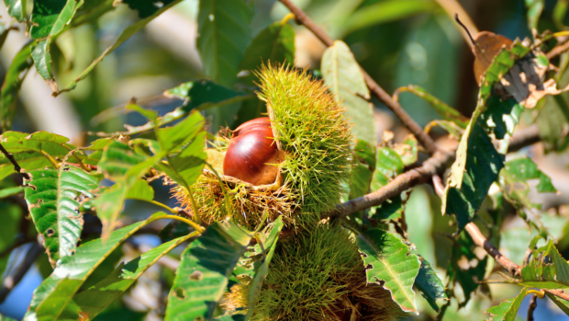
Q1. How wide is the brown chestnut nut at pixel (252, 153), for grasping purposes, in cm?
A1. My estimate is 2.4 cm.

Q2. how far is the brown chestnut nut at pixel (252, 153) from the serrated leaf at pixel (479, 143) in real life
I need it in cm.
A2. Just about 11.2 cm.

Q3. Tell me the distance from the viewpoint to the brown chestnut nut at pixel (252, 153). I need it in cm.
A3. I'd estimate 19.3 cm.

